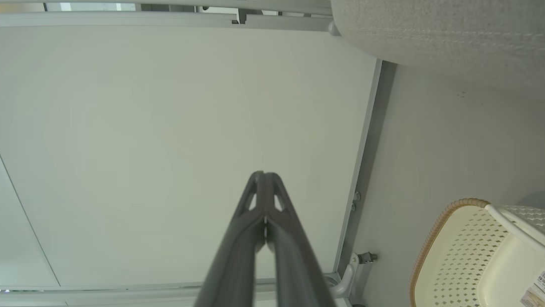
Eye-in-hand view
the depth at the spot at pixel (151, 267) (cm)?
94
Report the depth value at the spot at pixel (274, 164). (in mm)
822
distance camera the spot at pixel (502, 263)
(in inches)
17
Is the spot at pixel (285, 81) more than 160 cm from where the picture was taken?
Nope
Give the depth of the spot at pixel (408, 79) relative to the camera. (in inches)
28
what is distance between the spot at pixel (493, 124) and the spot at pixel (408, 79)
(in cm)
29
